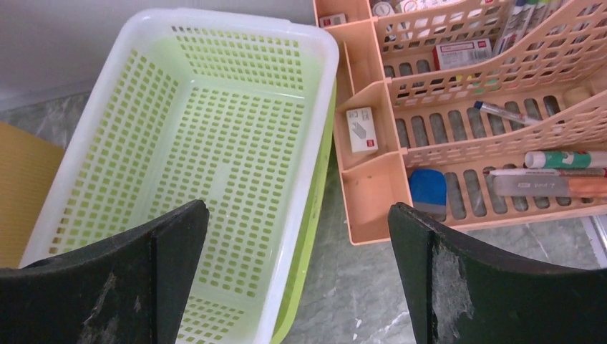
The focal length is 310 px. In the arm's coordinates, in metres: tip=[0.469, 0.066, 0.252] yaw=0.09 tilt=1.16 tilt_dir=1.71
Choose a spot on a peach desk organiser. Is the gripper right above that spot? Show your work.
Peach desk organiser: at (458, 107)
Spot straight below the gripper: (330, 241)
Gap right in the image ≈ 0.170 m
Gap up in the image ≈ 0.166 m
Image right, in the arm's axes = (cos(yaw), sin(yaw)) = (cos(0.09), sin(0.09)) = (0.996, 0.090)
Image up, in the arm's axes = (-sin(yaw), cos(yaw)) = (-0.090, 0.996)
Move = gap right × image right + gap up × image up = 0.170 × (0.996, 0.090) + 0.166 × (-0.090, 0.996) = (0.154, 0.181) m
Goal = tip + move = (0.469, 0.066) + (0.154, 0.181) = (0.623, 0.247) m
Length of the move = √(0.154² + 0.181²) = 0.238 m
Lined up (within 0.02 m)? 0.238 ≥ 0.02, so no
